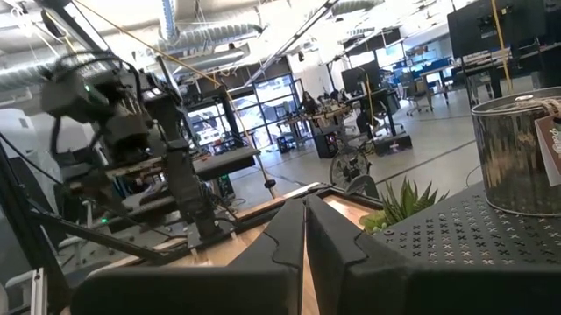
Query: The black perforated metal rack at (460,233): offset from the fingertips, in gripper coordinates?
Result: right: 144 mm, down: 87 mm, forward: 106 mm
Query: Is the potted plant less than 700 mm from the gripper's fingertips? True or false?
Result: true
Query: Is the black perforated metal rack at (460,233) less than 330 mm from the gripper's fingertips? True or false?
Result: true
